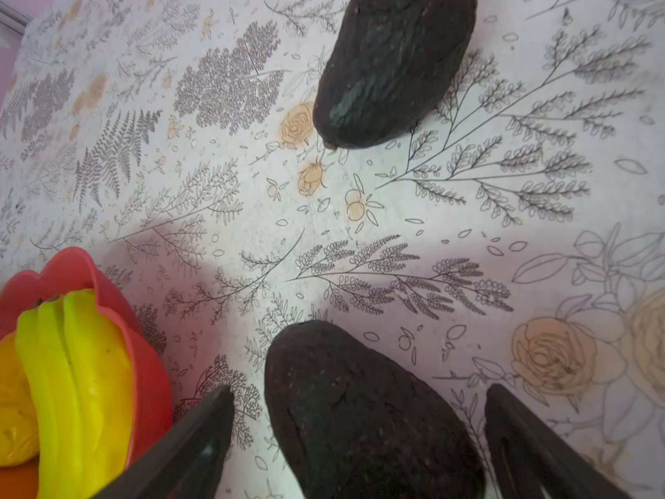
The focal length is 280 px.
What is the remaining forward travel for the fingers to reach the black avocado at 390,70 (centimeters)? No need to be exact. 6 centimetres
Along the gripper's forward direction, how far do the fingertips have left to the red fruit bowl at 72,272 (centimeters)? No need to be exact. 9 centimetres
In this camera frame, is the black avocado at 390,70 above or below where the gripper is pointing, i.e. should it move up or down? up
Which side would I find the red fruit bowl on relative to my fingers, left or right? left
What side-to-side motion aligns the claw with the black avocado at 390,70 (centimeters)? No need to be exact. right 1 centimetre
